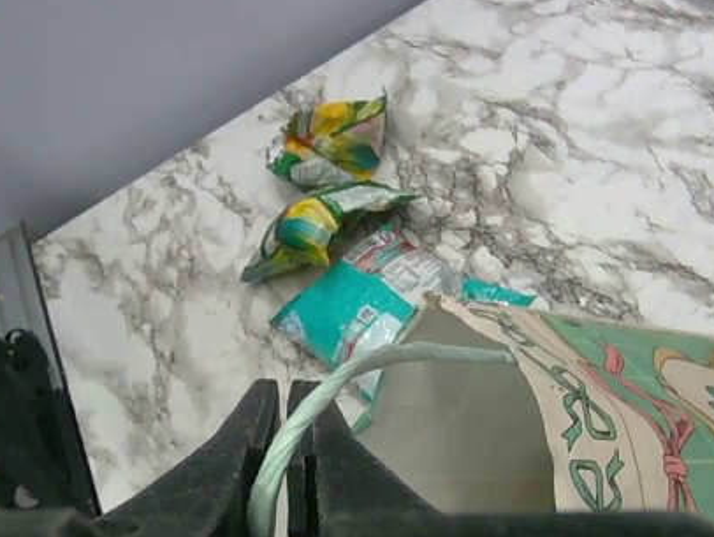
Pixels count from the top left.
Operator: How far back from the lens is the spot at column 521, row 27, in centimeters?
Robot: about 75.7 centimeters
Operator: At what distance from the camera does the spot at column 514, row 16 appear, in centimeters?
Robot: about 77.3 centimeters
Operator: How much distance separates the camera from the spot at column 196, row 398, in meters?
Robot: about 0.568 meters
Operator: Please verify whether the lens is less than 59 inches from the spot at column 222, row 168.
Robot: yes
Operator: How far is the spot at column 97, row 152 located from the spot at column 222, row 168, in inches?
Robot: about 6.3 inches
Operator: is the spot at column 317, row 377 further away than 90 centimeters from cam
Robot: no
